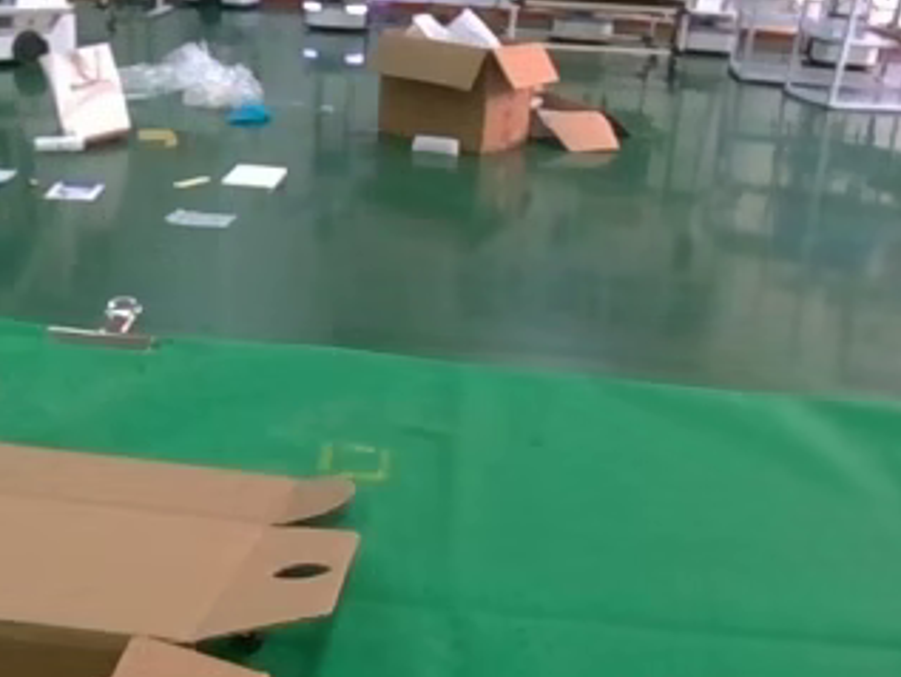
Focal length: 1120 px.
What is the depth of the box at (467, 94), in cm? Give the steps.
Actual size ≈ 54.6 cm
Edge pixels: (381, 87), (528, 100)
Size in pixels = √((528 - 381)² + (100 - 87)²) = 148 px
Depth = focal length × actual size / size in pixels = 1120 × 54.6 / 148 = 413.2 cm
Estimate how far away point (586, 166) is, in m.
4.012
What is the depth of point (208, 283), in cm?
292.1
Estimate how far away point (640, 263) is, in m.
3.214
